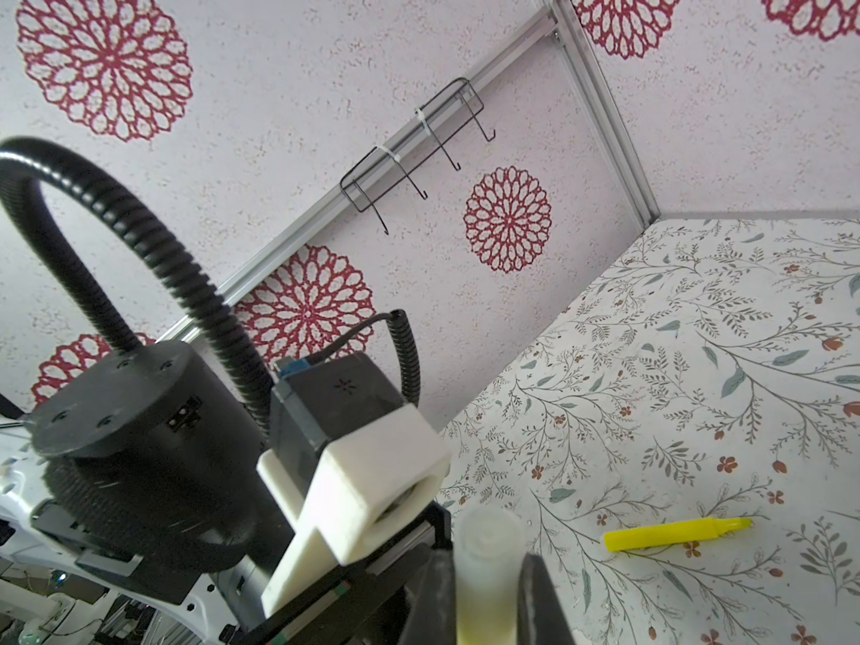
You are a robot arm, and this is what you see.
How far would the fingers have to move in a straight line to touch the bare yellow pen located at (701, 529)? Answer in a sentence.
The straight-line distance between the gripper tips and the bare yellow pen located at (701, 529) is 30.6 centimetres.

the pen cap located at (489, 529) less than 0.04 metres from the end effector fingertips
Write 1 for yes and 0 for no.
1

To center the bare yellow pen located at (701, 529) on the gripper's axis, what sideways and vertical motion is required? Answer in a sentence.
The sideways and vertical offset from the gripper's axis to the bare yellow pen located at (701, 529) is 17.5 centimetres to the right and 18.2 centimetres down.

